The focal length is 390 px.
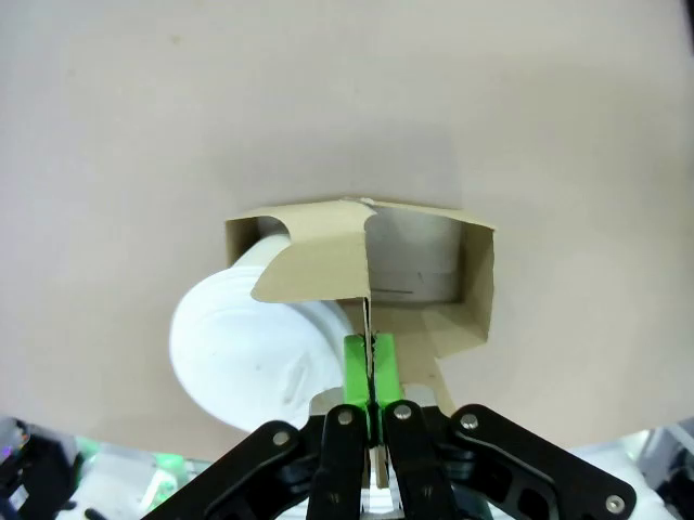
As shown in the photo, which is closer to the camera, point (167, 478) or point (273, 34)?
point (273, 34)

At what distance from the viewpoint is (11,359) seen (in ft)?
1.215

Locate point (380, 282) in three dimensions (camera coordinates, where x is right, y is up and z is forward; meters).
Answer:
(0.029, -0.014, 0.341)

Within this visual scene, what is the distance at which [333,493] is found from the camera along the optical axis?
0.079m

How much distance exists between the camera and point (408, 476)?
0.264 feet

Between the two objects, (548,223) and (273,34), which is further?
(548,223)

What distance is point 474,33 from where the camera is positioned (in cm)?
29.1

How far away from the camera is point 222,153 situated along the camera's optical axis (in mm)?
317

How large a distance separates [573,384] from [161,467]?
0.628 meters

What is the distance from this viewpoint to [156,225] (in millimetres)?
332

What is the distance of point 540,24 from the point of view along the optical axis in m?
0.285

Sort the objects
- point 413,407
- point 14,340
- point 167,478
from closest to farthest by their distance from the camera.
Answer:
point 413,407
point 14,340
point 167,478

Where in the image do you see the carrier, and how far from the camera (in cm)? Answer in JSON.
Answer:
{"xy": [477, 293], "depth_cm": 31.5}

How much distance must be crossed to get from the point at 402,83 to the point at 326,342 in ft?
0.764

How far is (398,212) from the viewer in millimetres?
328

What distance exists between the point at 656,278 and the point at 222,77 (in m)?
0.483

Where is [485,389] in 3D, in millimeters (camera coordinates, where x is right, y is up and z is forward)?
(139, -124, 366)

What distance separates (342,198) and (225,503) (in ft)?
0.892
